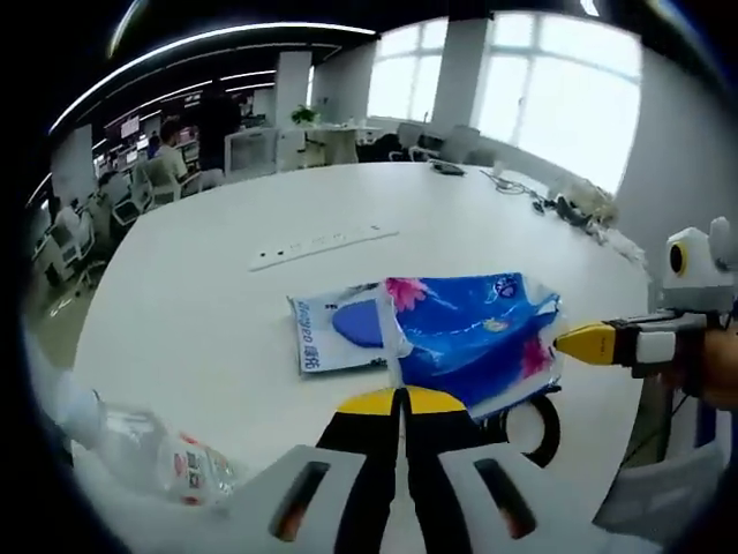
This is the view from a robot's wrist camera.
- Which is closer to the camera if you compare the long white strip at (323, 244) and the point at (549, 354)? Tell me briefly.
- Should be the point at (549, 354).
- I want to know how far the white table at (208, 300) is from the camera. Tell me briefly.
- About 0.288 metres.
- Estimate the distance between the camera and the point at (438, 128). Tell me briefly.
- I'd say 2.588 metres.
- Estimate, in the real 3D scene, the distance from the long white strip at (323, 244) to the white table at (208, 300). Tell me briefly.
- approx 0.229 metres
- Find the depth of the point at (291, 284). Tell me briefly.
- The depth is 0.340 metres.
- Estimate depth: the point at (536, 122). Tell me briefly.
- Close to 1.674 metres.
